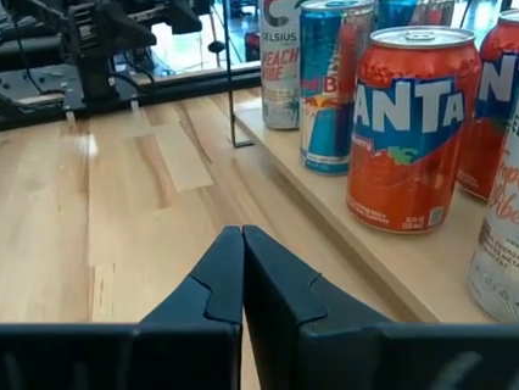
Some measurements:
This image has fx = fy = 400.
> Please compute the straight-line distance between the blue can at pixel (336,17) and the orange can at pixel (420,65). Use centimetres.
approx. 8.8 cm
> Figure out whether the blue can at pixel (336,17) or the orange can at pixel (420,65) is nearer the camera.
the orange can
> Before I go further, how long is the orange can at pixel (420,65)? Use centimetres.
approx. 12.5 cm
